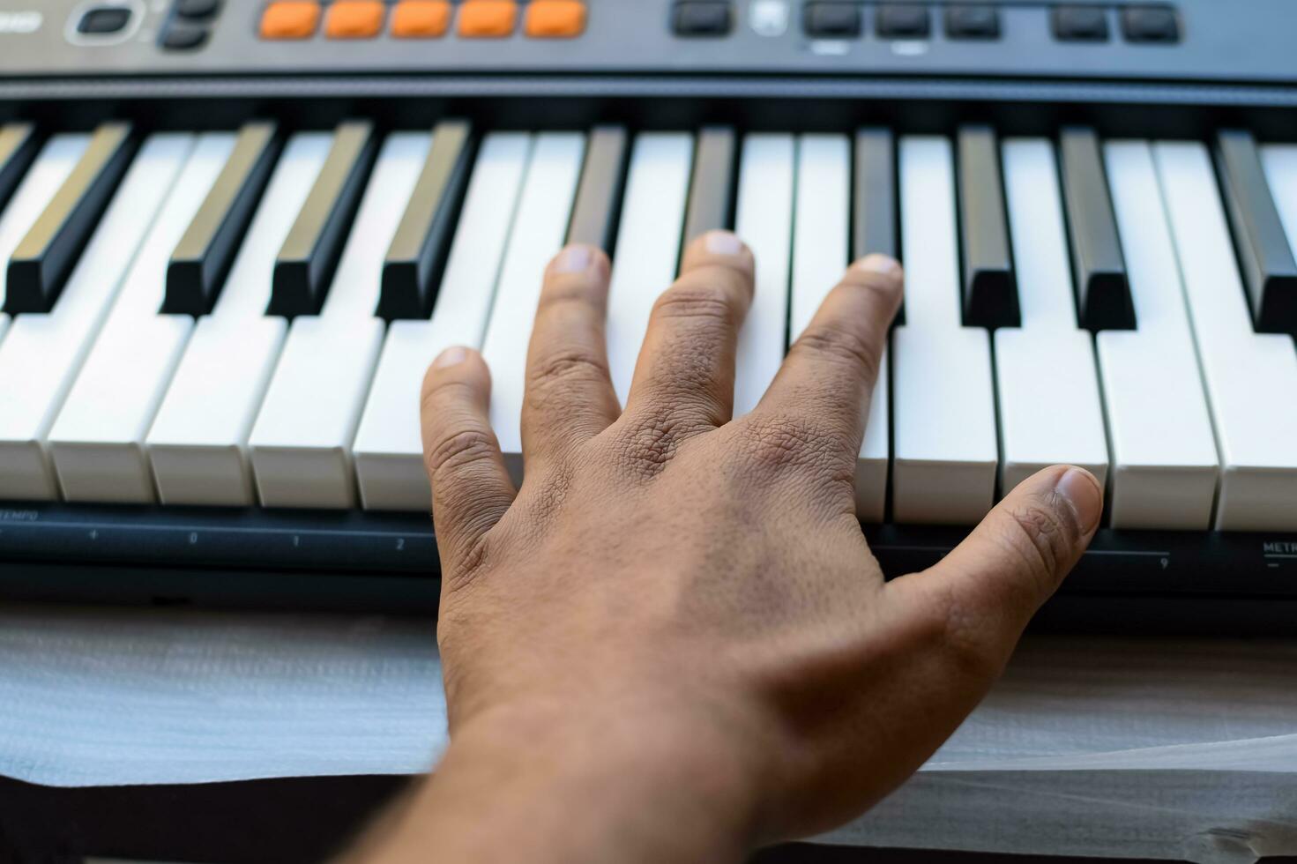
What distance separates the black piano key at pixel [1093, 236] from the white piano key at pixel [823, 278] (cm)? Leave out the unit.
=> 6.3
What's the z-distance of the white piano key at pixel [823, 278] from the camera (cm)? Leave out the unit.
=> 42.5
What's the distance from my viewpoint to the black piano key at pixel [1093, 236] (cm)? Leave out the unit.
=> 42.4
